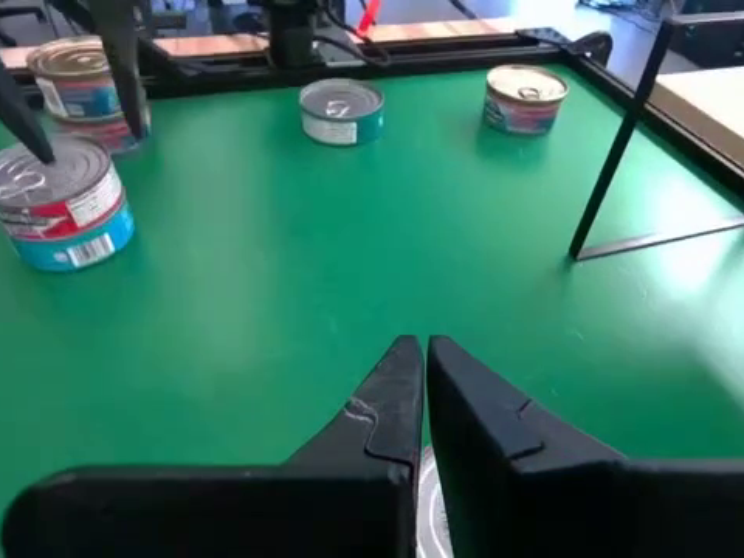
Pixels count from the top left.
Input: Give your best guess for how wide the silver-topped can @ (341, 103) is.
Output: Around 3.1 in across.
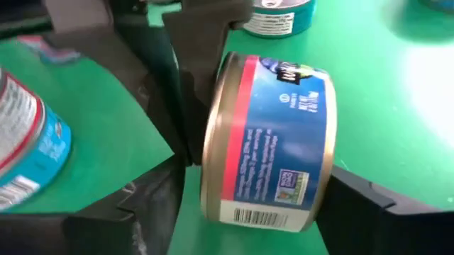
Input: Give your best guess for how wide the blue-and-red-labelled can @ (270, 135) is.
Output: Around 1.7 in across.
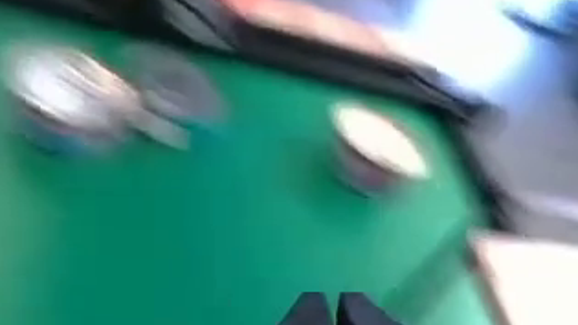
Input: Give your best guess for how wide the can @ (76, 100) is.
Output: Around 3.8 in across.
